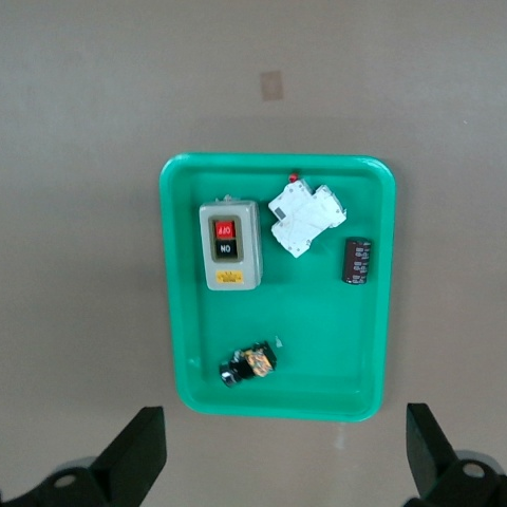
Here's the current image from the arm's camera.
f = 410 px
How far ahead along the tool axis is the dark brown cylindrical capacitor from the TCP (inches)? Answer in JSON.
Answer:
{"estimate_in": 11.8}
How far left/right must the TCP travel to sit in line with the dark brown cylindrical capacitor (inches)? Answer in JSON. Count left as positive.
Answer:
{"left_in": -2.4}
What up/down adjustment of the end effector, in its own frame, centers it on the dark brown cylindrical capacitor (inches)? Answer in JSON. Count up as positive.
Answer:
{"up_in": 1.9}
